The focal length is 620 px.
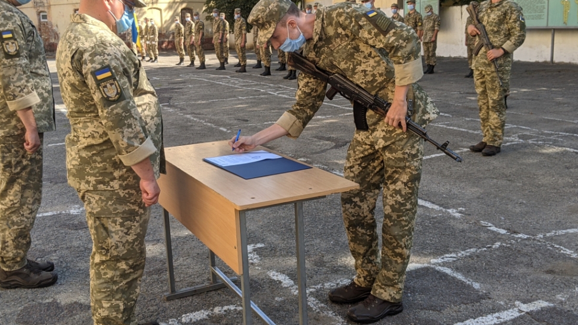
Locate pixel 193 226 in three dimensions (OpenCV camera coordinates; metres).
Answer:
(-0.53, 0.35, 3.45)

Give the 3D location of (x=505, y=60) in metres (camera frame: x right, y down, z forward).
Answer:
(2.75, -1.30, 7.76)

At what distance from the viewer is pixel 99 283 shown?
317 centimetres

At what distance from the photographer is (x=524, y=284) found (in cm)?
403

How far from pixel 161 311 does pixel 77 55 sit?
177cm

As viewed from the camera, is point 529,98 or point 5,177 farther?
point 529,98

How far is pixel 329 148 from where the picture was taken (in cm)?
840

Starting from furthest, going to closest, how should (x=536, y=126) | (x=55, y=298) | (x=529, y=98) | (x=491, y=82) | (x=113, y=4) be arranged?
(x=529, y=98) > (x=536, y=126) > (x=491, y=82) > (x=55, y=298) > (x=113, y=4)

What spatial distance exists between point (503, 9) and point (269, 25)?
539cm

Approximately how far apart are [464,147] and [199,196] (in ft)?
18.4

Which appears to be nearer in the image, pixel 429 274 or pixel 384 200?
pixel 384 200

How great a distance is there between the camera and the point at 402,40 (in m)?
3.24

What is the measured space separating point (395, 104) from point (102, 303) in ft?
6.06

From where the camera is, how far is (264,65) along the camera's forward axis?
65.1 ft

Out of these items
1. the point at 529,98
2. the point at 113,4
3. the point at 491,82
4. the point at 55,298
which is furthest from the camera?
the point at 529,98

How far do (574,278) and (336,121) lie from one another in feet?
22.0

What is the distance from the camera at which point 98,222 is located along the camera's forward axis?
3.13 meters

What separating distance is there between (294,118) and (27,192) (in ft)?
6.41

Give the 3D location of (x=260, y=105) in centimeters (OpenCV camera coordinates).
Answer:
(-60, -120, 1296)

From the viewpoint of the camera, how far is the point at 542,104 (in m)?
11.5

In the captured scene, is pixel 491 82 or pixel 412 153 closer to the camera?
pixel 412 153

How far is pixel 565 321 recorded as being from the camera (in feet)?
11.6

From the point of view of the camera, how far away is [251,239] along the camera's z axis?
507 cm
